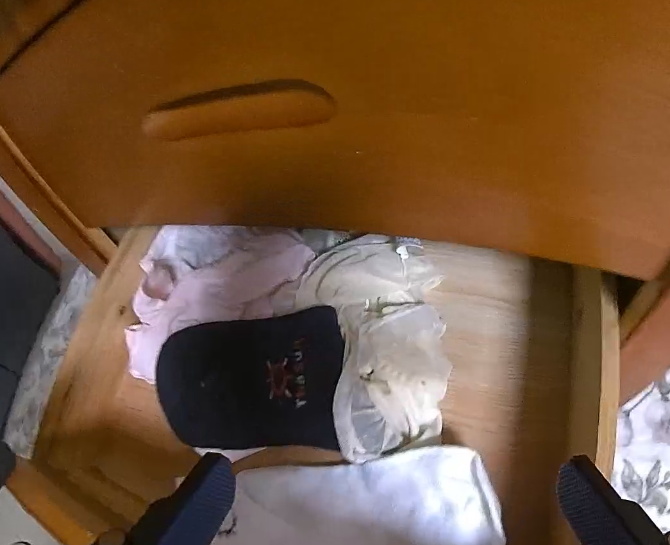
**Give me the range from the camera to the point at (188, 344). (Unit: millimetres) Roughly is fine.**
Along the camera's viewing axis, the point at (188, 344) is 278 mm out.

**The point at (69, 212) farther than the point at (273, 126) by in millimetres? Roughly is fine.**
The depth of the point at (69, 212) minus the depth of the point at (273, 126) comes out to 108 mm.

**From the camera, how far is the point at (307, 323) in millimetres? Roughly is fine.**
Seen from the camera, the point at (307, 323) lies at a depth of 261 mm.

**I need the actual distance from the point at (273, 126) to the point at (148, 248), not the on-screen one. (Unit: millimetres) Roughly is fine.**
From the point at (273, 126) to the point at (148, 248) it is 225 mm.

